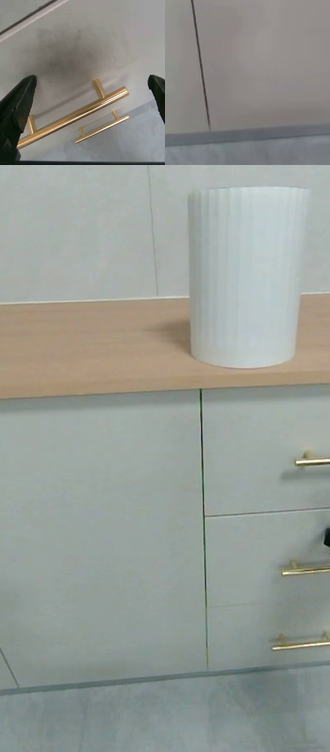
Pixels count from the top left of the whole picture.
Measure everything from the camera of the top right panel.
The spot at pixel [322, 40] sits 25.9 inches from the camera.
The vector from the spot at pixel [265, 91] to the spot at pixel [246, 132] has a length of 8.3 inches.
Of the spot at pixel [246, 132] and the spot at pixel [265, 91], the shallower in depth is the spot at pixel [265, 91].
